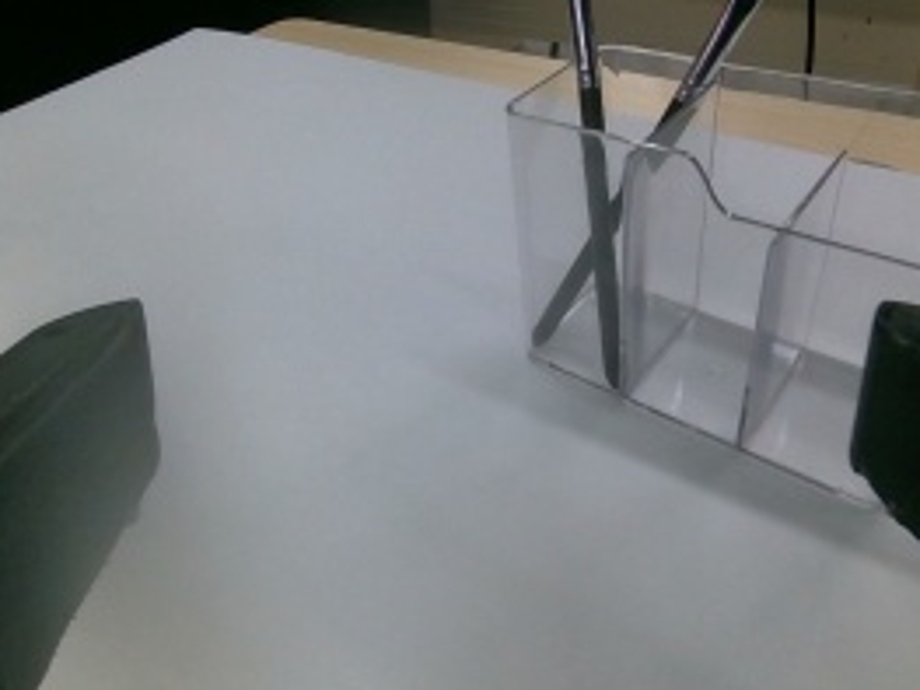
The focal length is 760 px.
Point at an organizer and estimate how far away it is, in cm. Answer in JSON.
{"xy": [809, 201], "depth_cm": 20.7}
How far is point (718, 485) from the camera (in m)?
0.23
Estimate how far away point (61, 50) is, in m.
0.95
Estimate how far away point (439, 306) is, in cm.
31.9
